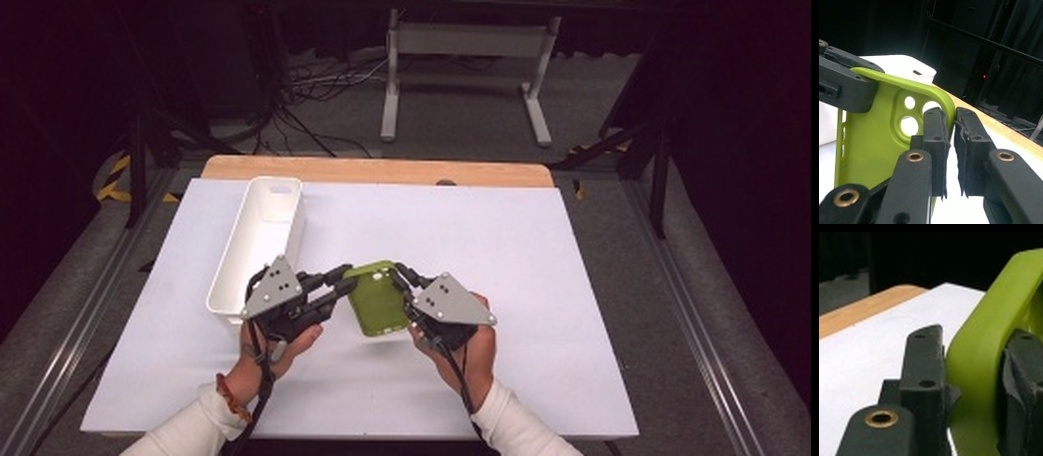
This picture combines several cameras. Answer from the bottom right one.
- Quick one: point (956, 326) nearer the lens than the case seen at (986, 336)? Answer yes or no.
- no
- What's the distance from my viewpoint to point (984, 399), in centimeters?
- Approximately 10 cm.
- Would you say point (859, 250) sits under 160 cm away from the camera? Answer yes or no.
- no
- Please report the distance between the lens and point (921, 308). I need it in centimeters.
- 55 cm, roughly.
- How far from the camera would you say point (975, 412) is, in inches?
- It's roughly 4 in from the lens.
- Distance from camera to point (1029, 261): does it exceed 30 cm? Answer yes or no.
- no
